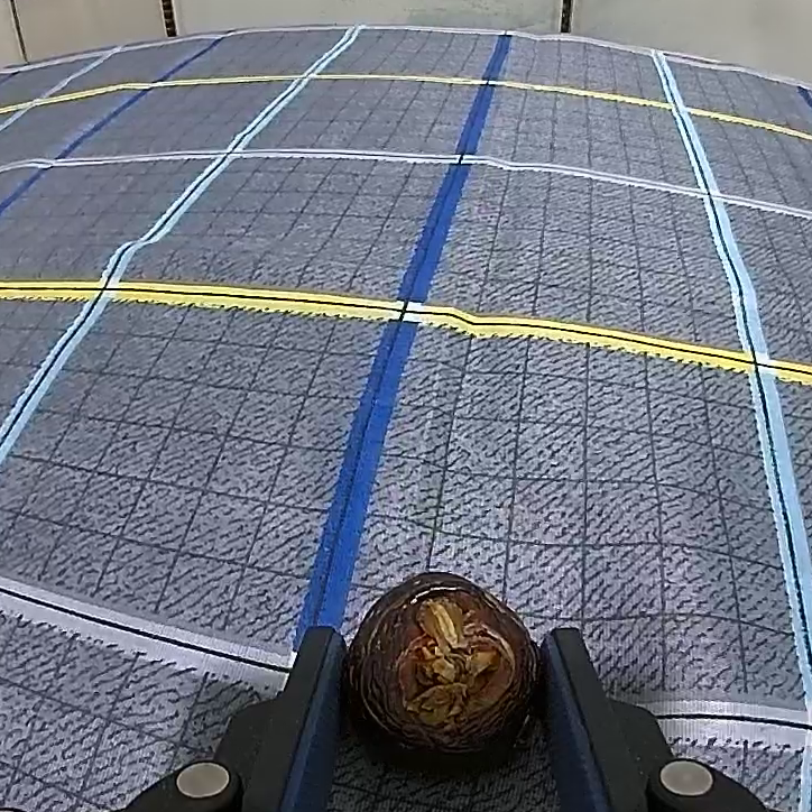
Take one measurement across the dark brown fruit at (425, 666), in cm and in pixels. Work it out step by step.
True size ≈ 3.3 cm
Endpoints: (360, 623), (520, 730)
Apparent size = √((520 − 360)² + (730 − 623)²) = 192 px
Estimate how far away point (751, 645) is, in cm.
12.9
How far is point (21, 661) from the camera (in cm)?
12.5
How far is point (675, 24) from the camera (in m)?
0.607
